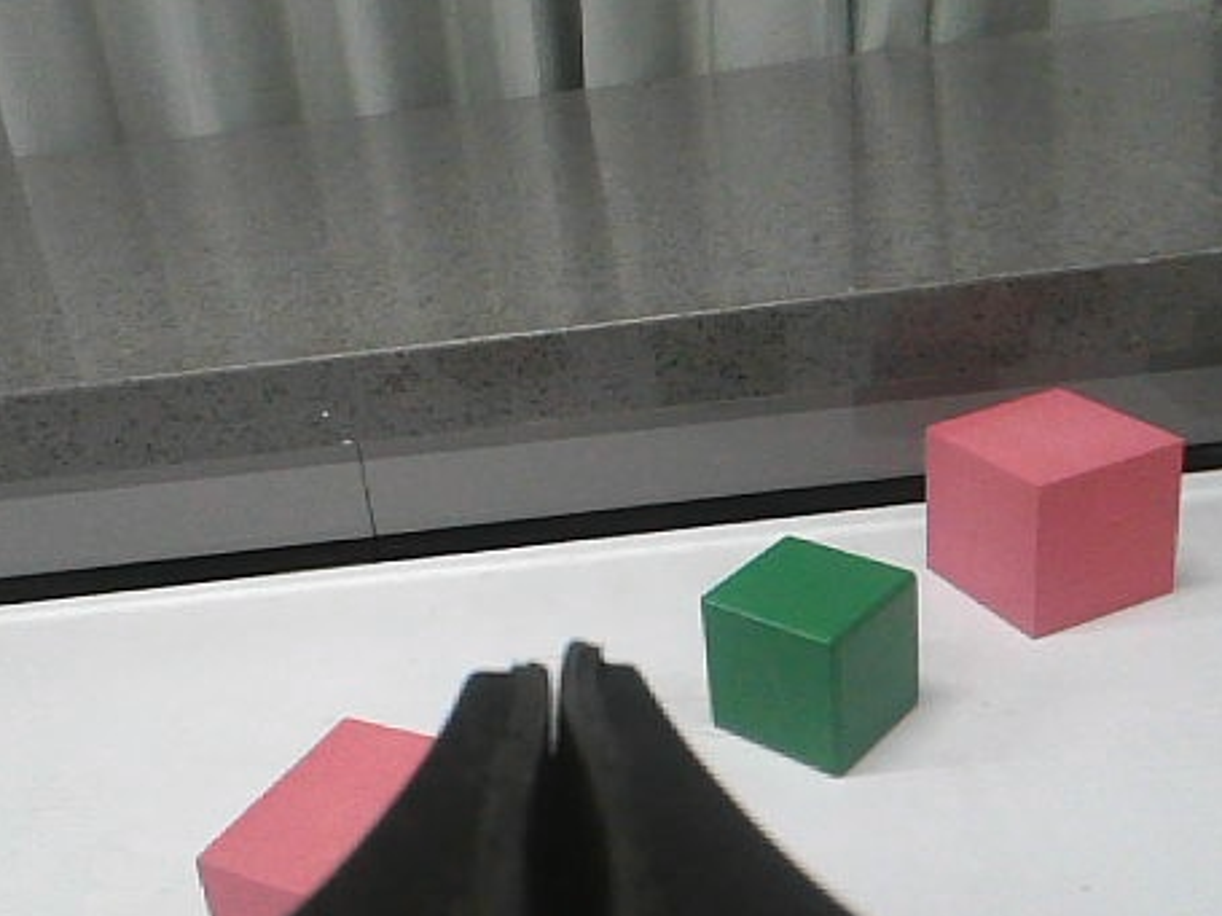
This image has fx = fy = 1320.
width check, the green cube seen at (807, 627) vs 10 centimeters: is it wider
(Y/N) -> N
